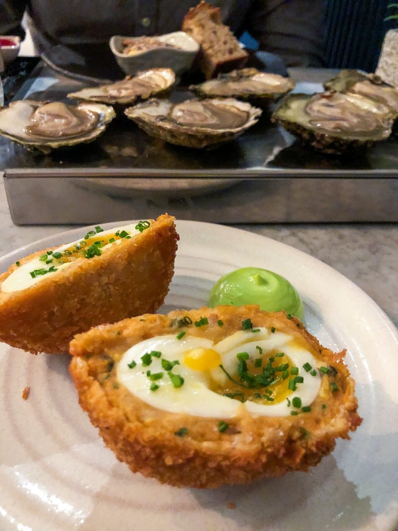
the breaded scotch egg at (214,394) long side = 3.3 inches
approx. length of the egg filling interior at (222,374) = 2.4 inches
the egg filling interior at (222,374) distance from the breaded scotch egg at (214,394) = 0.3 inches
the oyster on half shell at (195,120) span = 2.8 inches
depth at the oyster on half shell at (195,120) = 13.9 inches
